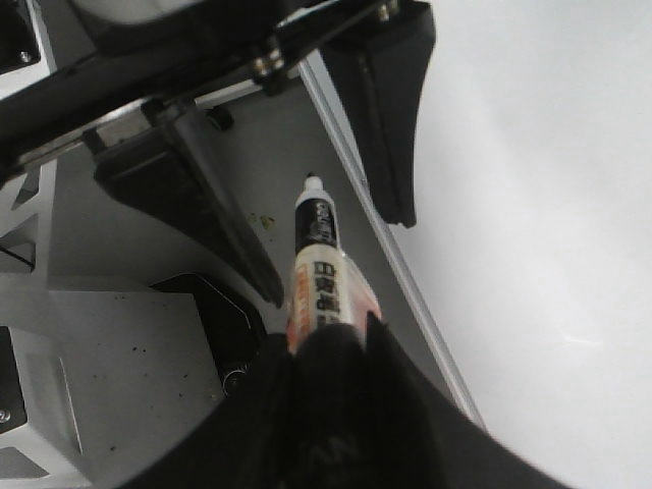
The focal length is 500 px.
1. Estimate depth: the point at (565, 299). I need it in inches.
I'd say 13.2 in.
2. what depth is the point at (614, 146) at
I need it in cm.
Looks like 30.0 cm.
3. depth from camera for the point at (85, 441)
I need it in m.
It's roughly 0.534 m from the lens.
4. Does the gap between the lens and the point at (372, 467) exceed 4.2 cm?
Yes
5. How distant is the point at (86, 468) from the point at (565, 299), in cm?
Estimated: 47.0 cm.
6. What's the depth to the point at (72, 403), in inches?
21.2 in from the camera.
